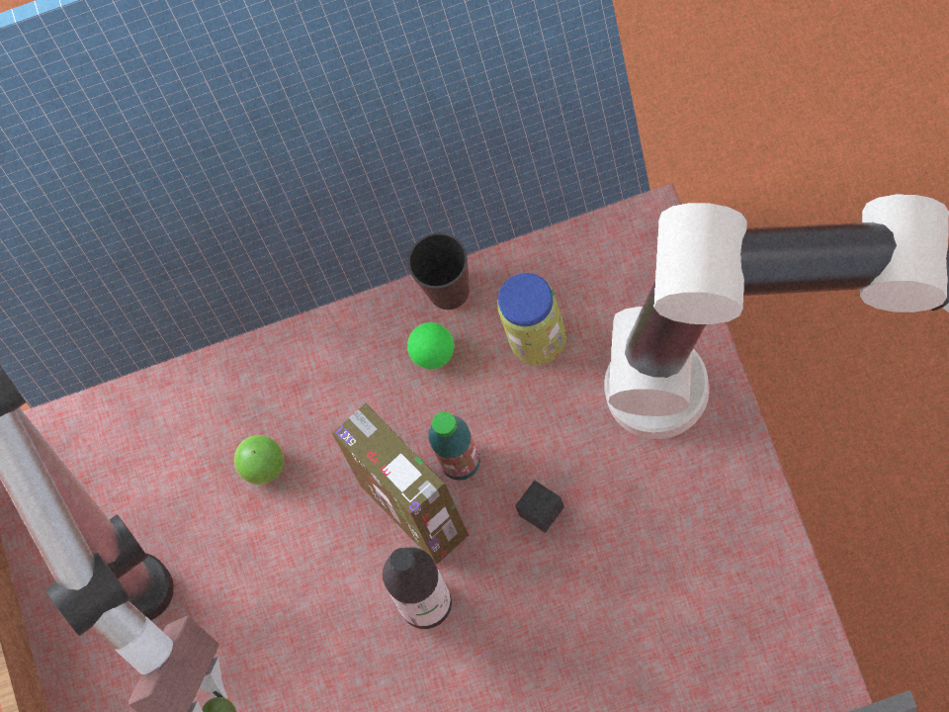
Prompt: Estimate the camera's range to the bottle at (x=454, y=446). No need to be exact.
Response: 3.8 metres.

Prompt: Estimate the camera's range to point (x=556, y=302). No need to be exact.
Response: 3.9 metres.

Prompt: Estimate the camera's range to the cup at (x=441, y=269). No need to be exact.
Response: 4.0 metres.

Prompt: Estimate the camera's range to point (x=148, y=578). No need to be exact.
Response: 3.9 metres.

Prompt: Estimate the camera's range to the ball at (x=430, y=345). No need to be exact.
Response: 4.0 metres.

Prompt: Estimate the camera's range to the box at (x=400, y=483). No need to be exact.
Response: 3.7 metres.

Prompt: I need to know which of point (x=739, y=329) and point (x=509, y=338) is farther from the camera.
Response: Point (x=739, y=329).

